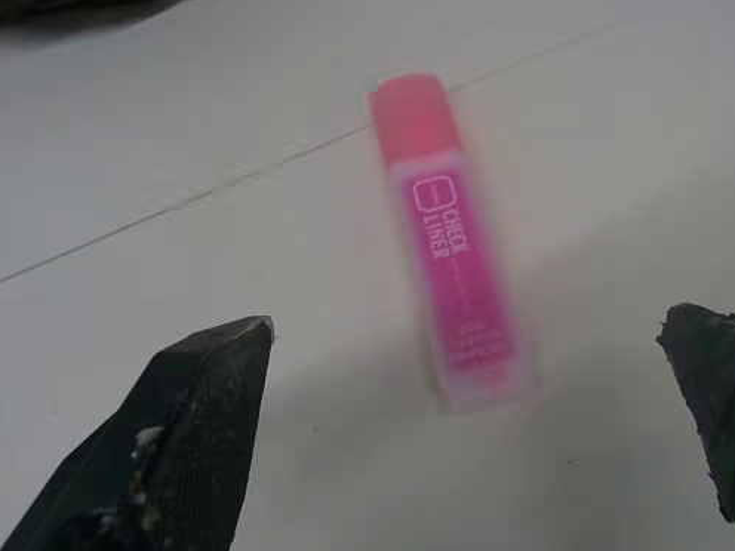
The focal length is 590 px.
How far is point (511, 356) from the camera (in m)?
0.148
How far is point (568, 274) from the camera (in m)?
0.171
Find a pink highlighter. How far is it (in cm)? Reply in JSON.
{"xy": [482, 363], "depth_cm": 14.7}
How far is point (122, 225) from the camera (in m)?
0.207
